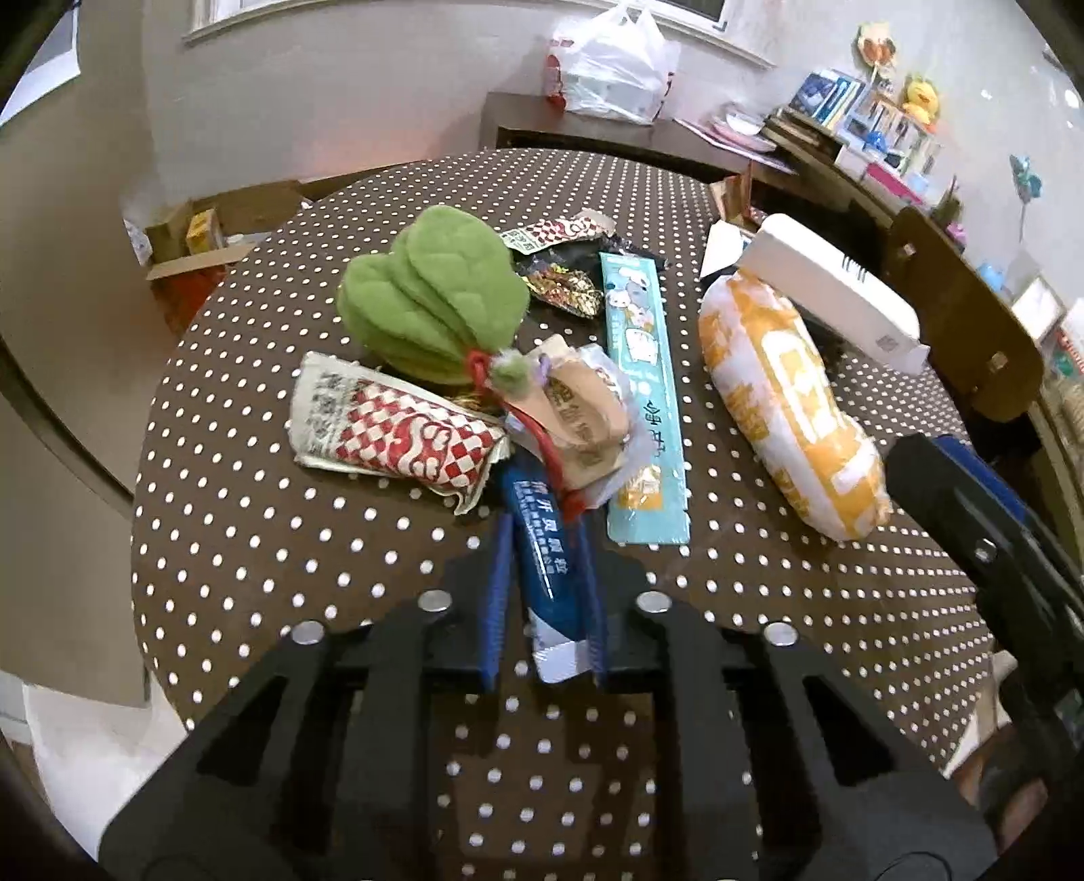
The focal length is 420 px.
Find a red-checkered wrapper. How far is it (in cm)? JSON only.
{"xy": [393, 434], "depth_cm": 12.8}
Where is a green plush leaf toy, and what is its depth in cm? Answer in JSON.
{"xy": [434, 299], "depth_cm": 12.8}
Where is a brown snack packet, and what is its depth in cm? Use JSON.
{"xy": [583, 421], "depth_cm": 13.3}
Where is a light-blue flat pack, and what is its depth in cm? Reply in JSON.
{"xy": [644, 380], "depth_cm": 17.1}
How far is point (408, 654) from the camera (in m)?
0.060
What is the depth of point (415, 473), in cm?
12.6
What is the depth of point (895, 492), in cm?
7.9
